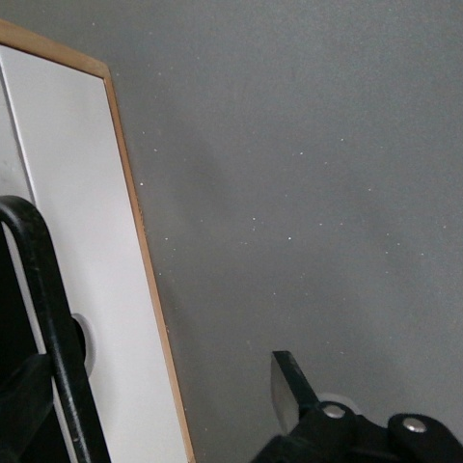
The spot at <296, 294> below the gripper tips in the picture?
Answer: no
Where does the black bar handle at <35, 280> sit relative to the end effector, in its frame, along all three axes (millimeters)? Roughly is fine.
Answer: 46 mm left, then 48 mm up, then 23 mm back
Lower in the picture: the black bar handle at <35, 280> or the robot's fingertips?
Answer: the robot's fingertips
